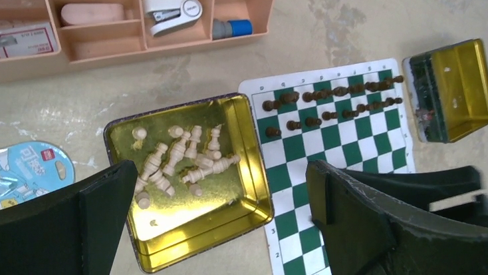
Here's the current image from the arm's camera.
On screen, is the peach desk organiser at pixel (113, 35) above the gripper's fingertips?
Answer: yes
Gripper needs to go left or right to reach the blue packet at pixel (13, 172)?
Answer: left
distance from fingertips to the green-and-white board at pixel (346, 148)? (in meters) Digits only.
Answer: 0.382
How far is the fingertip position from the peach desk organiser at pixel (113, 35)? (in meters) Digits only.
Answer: 0.247
